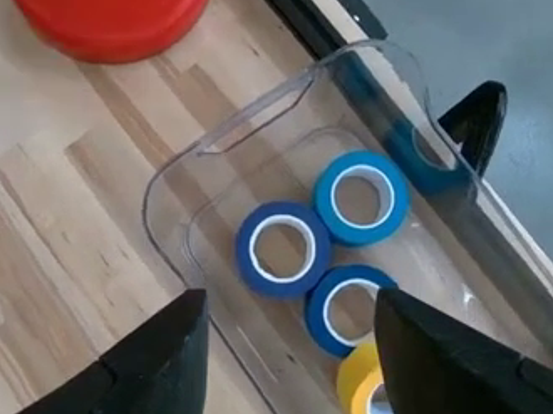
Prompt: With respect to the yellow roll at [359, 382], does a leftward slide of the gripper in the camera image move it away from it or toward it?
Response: Away from it.

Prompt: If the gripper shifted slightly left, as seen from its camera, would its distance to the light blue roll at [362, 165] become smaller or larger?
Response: Larger.

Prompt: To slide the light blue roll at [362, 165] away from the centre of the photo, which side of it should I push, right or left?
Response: Left.

